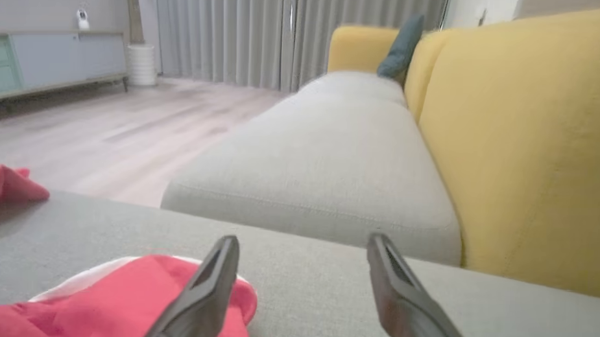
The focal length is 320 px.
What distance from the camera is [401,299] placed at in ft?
0.250

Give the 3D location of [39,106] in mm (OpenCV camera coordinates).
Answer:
(-1887, -451, 2343)

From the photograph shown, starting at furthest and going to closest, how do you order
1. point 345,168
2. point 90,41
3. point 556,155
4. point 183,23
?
point 183,23, point 90,41, point 345,168, point 556,155

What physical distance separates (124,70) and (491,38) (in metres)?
3.035

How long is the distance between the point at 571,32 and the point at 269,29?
140.50 inches

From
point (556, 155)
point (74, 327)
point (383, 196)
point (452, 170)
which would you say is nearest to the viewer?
point (74, 327)

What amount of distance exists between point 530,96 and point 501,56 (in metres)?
0.214

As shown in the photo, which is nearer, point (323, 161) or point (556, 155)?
point (556, 155)

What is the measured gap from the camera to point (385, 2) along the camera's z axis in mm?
3419

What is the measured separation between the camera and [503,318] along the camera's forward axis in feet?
0.907

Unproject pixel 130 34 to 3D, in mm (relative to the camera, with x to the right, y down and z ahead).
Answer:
(-1694, -1330, 3364)

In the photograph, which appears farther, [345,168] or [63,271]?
[345,168]

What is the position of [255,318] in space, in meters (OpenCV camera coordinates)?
(-0.036, 0.122, 0.246)

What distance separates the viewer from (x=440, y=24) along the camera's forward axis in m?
3.368

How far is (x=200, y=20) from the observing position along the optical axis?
3810mm

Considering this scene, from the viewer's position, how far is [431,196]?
1.979 feet

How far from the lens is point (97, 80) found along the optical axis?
269.5 centimetres

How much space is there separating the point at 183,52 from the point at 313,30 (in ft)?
5.080

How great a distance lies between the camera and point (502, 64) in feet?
2.077

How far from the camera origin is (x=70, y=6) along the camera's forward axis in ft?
8.975

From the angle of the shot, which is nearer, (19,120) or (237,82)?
(19,120)

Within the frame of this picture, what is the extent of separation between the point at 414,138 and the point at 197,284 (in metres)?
0.965

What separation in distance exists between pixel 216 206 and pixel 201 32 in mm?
3774
